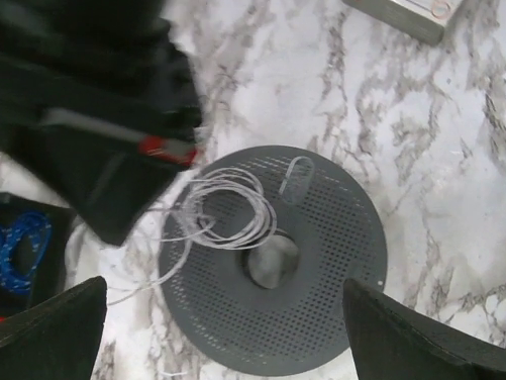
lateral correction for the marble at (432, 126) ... Right.
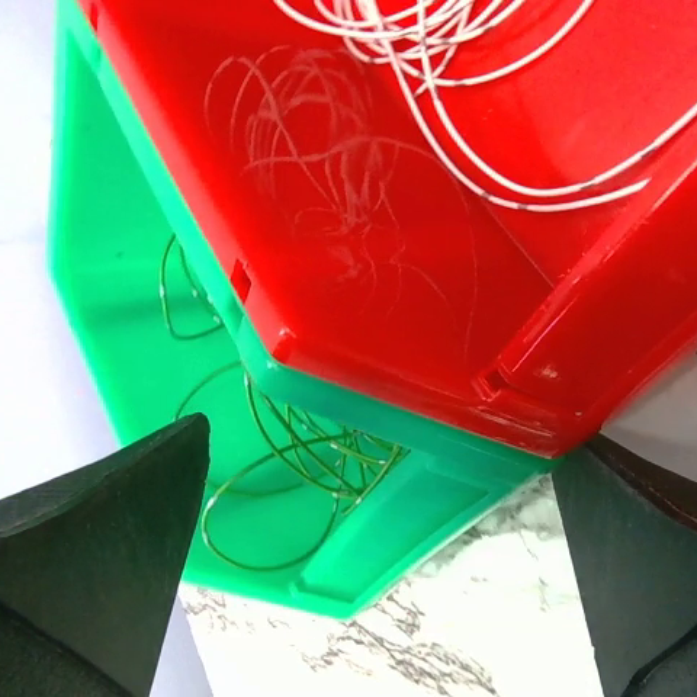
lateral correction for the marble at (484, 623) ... Right.
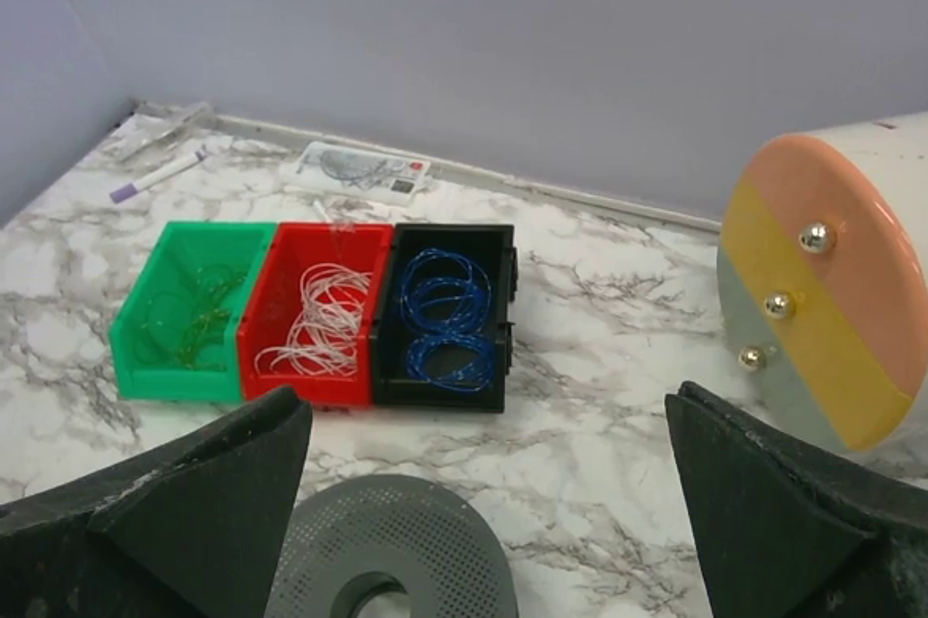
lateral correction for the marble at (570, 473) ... Right.
